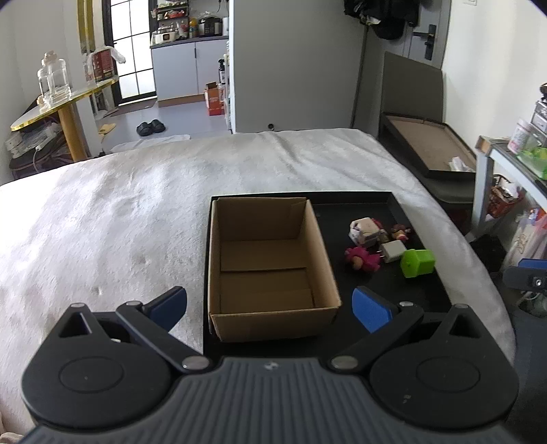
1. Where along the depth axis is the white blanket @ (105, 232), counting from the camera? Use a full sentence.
The distance between the lens and the white blanket @ (105, 232) is 45.0 cm.
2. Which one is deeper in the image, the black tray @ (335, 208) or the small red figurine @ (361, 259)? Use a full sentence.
As for the small red figurine @ (361, 259) and the black tray @ (335, 208), the farther away is the black tray.
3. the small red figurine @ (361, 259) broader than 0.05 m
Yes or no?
No
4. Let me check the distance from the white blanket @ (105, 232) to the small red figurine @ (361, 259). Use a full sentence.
The distance of the white blanket @ (105, 232) from the small red figurine @ (361, 259) is about 49.6 cm.
